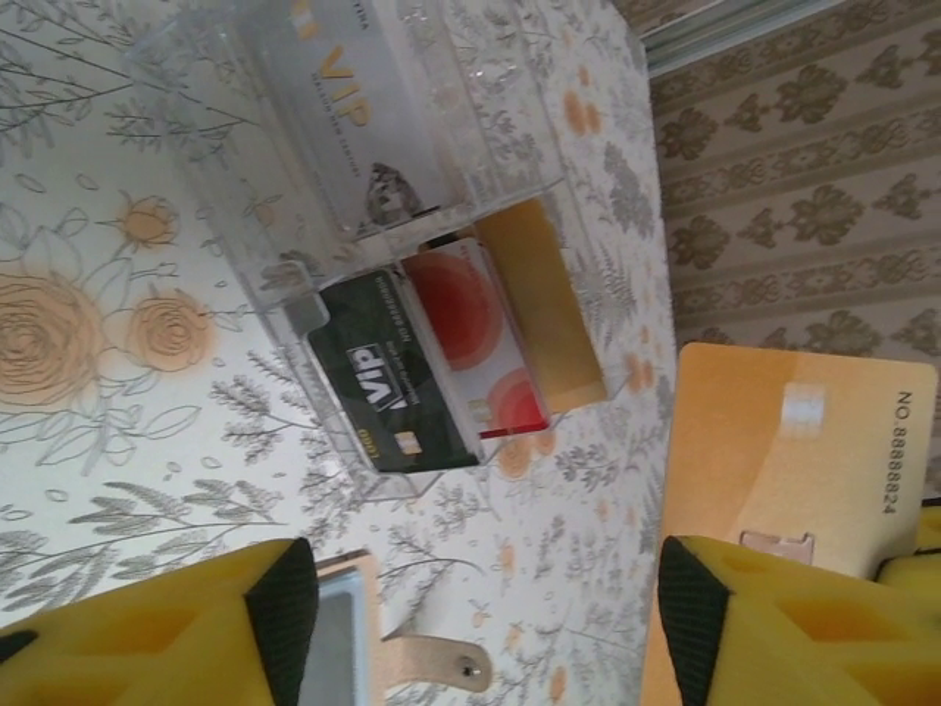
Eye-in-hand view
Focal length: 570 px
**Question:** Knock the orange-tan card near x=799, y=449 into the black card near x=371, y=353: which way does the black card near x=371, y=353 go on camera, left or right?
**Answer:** left

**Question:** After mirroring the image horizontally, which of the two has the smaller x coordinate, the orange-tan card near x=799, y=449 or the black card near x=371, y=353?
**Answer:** the orange-tan card

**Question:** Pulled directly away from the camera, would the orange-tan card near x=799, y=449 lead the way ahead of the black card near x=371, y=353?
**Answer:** no

